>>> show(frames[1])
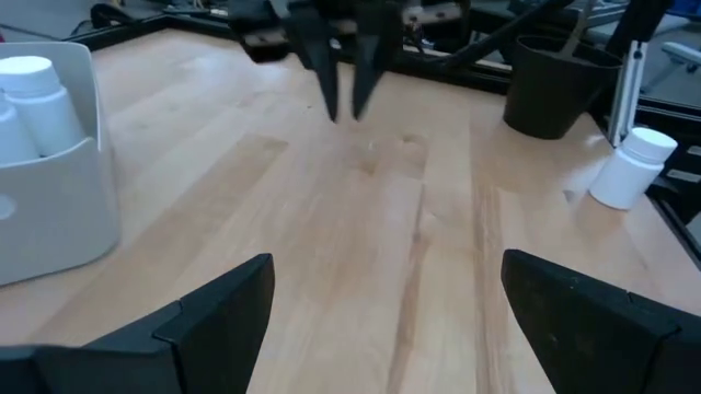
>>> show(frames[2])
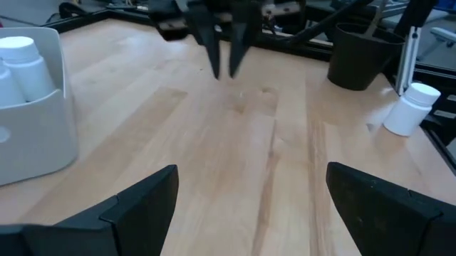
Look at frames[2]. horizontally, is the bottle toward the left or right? Right.
